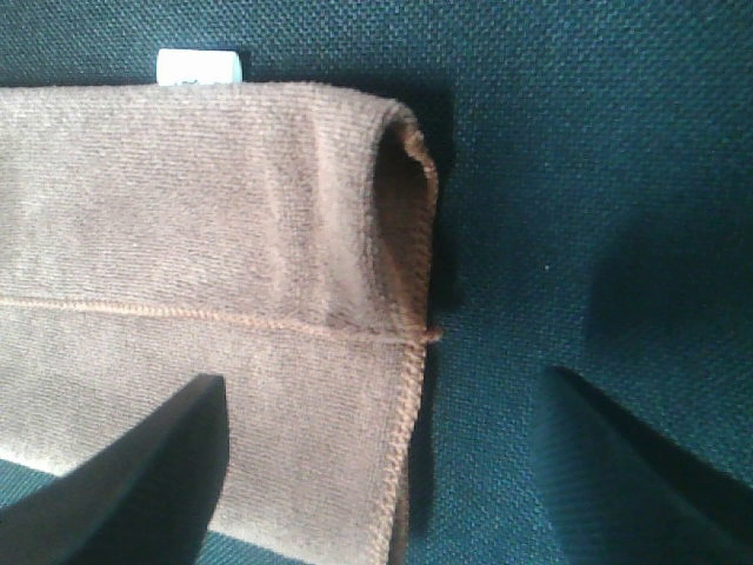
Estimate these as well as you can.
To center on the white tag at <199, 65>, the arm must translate left.
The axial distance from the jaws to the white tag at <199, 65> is 7.0 centimeters.
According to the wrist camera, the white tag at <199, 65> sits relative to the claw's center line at 6.5 centimeters up.
